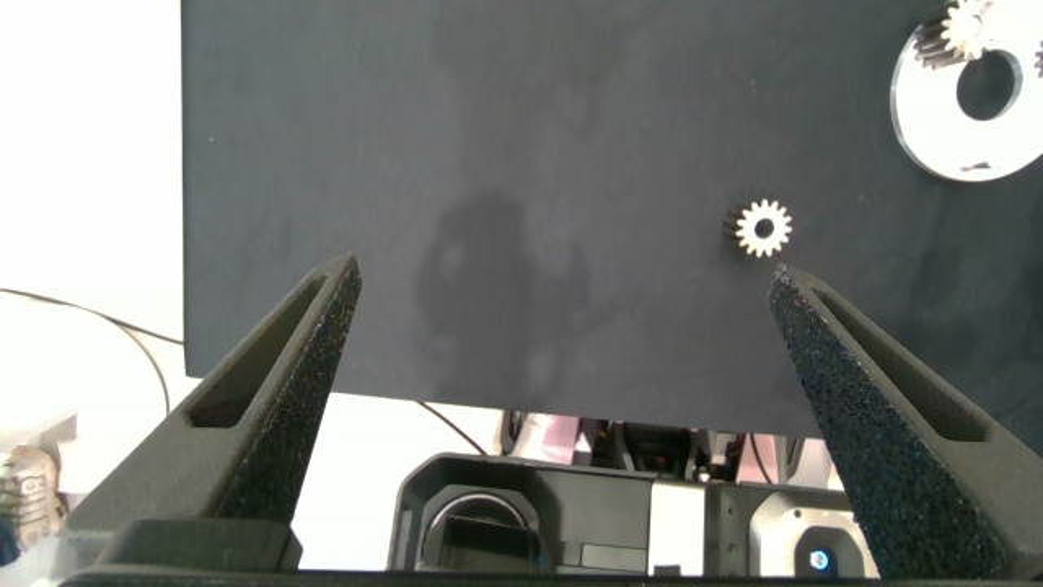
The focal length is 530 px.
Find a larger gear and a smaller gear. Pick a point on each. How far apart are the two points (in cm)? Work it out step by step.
Larger gear: pixel (954, 38), depth ≈ 36.0 cm
Smaller gear: pixel (758, 227), depth ≈ 39.9 cm
Difference across the image ≈ 17.2 cm
Depth difference = 39.9 - 36.0 = 3.9 cm
Straight-line distance = √(difference across the image² + depth difference²) = √(17.2² + 3.9²) = 17.6 cm
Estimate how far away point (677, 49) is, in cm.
38.7
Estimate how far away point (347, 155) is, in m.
0.391
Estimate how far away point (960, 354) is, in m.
0.442
